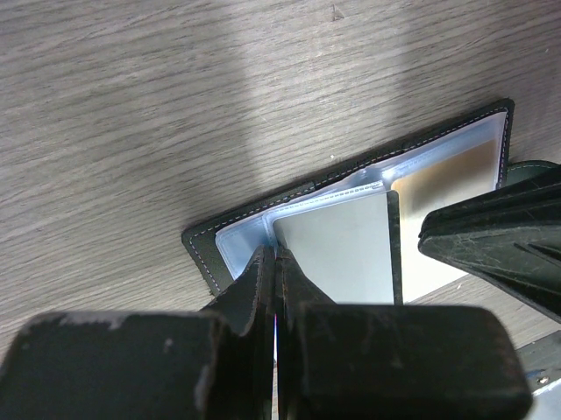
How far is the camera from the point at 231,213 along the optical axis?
0.458 ft

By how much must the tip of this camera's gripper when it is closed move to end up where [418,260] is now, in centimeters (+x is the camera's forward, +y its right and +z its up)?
(3.2, 7.6, -0.7)

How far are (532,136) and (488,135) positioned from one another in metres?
0.04

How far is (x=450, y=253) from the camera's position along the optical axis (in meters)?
0.14

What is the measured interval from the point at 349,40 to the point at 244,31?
0.04 meters

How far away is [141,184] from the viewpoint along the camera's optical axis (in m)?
0.12

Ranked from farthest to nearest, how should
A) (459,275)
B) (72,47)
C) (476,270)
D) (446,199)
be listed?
(459,275) → (446,199) → (476,270) → (72,47)

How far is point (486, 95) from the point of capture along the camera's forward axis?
0.15 m

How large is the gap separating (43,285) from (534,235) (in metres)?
0.18

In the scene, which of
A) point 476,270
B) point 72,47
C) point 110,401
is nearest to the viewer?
point 110,401

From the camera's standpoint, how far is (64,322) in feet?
0.11

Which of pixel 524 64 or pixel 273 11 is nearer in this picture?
pixel 273 11

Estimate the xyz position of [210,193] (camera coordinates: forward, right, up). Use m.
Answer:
(0.134, -0.027, 0.007)

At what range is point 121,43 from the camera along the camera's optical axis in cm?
9.9

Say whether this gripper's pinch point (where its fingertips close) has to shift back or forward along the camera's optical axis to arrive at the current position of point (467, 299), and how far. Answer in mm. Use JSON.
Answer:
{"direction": "forward", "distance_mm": 88}

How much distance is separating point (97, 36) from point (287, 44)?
57 millimetres

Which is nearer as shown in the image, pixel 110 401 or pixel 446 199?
pixel 110 401

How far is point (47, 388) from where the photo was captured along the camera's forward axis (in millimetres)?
29

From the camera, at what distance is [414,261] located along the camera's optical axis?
7.11 inches

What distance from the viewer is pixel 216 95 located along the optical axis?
116 mm

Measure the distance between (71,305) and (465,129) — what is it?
18.5 cm

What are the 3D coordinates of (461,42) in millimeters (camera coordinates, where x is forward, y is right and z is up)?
(133, 71, 67)

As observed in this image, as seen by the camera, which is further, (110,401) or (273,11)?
(273,11)

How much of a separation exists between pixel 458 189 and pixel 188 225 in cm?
12.7

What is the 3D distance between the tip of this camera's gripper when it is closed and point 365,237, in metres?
0.04

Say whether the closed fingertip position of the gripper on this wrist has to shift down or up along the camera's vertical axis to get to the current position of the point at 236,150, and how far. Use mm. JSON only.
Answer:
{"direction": "up", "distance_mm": 41}

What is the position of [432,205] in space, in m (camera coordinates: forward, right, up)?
(0.164, 0.072, 0.003)
